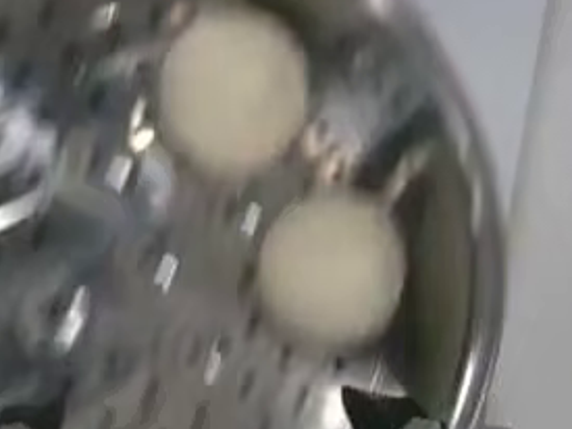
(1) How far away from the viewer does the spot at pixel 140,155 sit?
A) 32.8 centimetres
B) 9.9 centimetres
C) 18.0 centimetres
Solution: A) 32.8 centimetres
